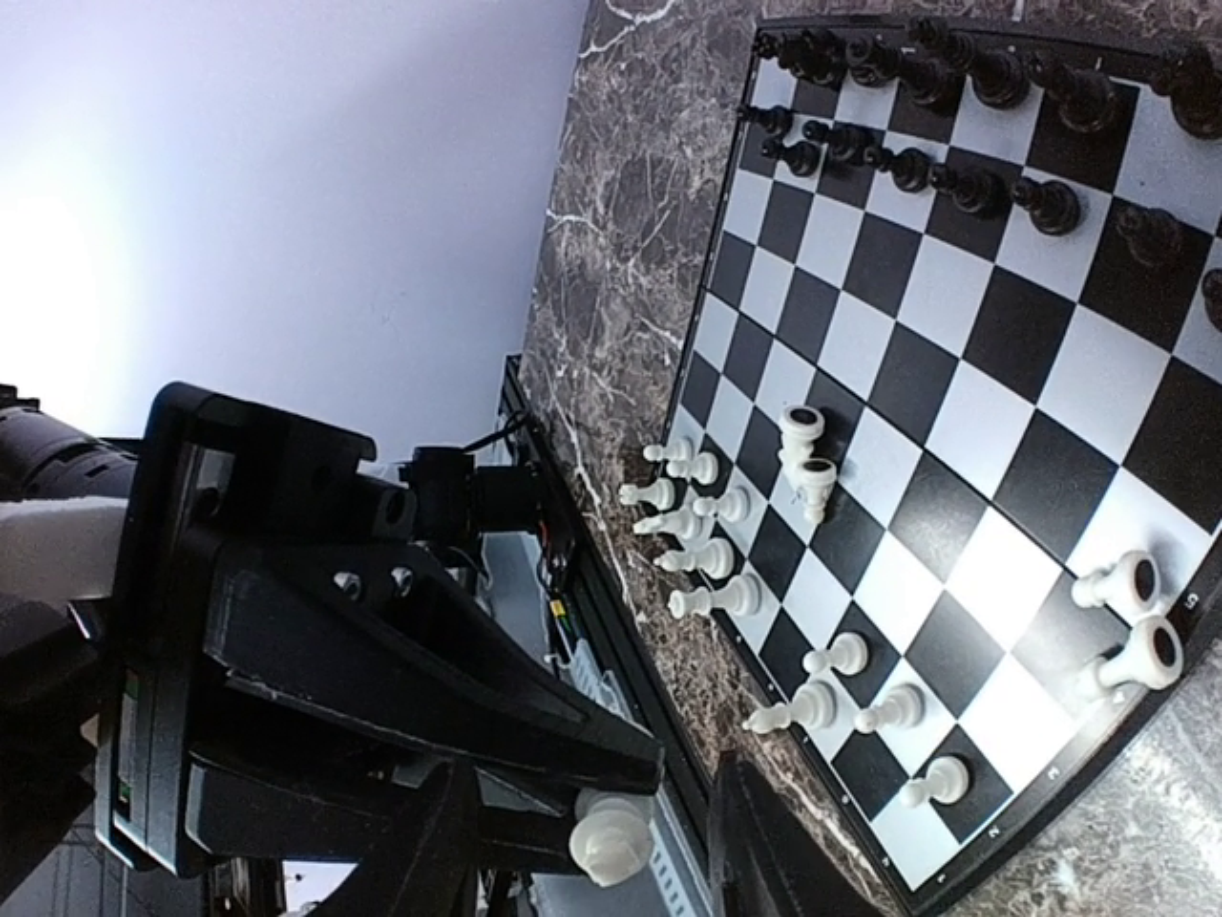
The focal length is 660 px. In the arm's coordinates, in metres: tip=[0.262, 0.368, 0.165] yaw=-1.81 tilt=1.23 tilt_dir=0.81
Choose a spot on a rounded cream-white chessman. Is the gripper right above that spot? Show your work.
Rounded cream-white chessman: pixel (611, 837)
Spot straight below the gripper: (615, 788)
Gap right in the image: about 0.006 m
Gap up in the image: about -0.005 m
Image right, in the arm's axes = (cos(yaw), sin(yaw)) = (cos(-1.81), sin(-1.81)) = (-0.237, -0.972)
Image up, in the arm's axes = (-sin(yaw), cos(yaw)) = (0.972, -0.237)
Move = gap right * image right + gap up * image up = 0.006 * (-0.237, -0.972) + (-0.005) * (0.972, -0.237) = (-0.006, -0.005) m
Goal = tip + move = (0.262, 0.368) + (-0.006, -0.005) = (0.256, 0.363) m
Length of the move = sqrt((-0.006)^2 + (-0.005)^2) = 0.008 m
Lined up (within 0.02 m)? 0.008 < 0.02, so yes
